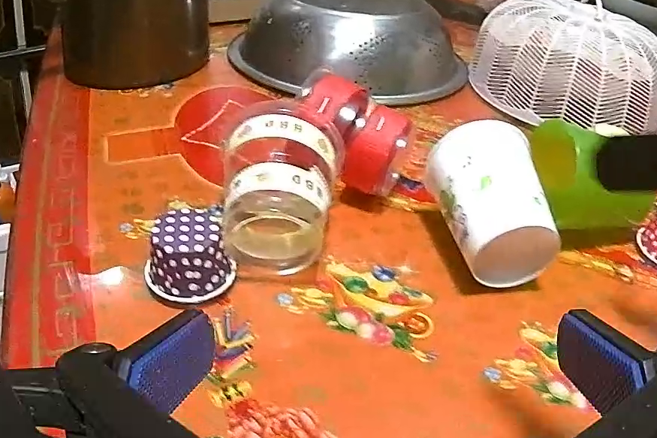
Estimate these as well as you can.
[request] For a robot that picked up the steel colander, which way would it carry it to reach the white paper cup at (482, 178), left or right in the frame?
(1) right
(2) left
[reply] (1) right
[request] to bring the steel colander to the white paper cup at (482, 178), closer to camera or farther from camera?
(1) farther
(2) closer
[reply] (2) closer
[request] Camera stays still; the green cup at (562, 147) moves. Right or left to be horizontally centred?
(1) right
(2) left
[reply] (2) left
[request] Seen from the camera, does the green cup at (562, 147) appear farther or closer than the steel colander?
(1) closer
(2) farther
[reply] (1) closer
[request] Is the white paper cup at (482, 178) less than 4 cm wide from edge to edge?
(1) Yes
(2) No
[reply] (2) No
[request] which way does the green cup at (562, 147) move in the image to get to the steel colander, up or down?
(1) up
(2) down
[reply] (1) up
